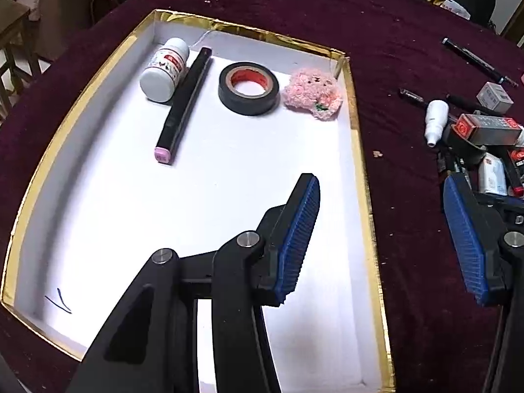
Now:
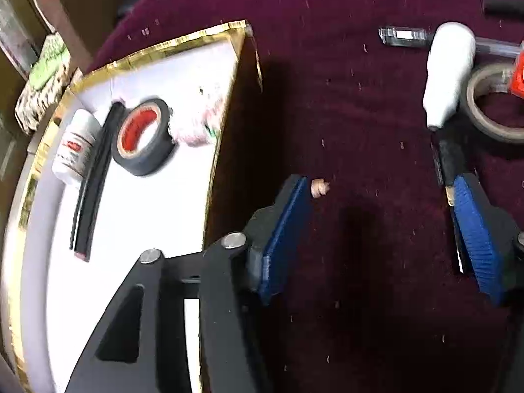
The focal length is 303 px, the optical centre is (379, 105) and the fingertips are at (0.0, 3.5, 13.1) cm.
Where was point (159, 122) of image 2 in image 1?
[271, 85]
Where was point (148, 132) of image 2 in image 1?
[252, 86]
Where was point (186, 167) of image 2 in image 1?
[292, 125]
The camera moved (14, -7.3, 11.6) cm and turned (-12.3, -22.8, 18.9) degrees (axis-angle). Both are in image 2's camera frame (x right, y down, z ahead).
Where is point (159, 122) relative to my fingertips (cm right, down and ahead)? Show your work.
Match in image 1: (271, 85)
Lens distortion: too large to triangulate
Estimated depth ≈ 16.3 cm
Right of the camera ≈ -14.6 cm
Down from the camera ≈ 1.1 cm
From the fingertips = (right, down, depth) − fingertips = (-14.6, 1.1, 16.3) − (0.0, 3.5, 13.1) = (-14.6, -2.4, 3.2) cm
Would the fingertips close on that exact spot? no
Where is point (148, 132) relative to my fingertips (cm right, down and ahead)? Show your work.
Match in image 1: (252, 86)
Lens distortion: too large to triangulate
Estimated depth ≈ 17.3 cm
Right of the camera ≈ -16.9 cm
Down from the camera ≈ 2.0 cm
From the fingertips = (right, down, depth) − fingertips = (-16.9, 2.0, 17.3) − (0.0, 3.5, 13.1) = (-16.9, -1.5, 4.2) cm
Would the fingertips close on that exact spot? no
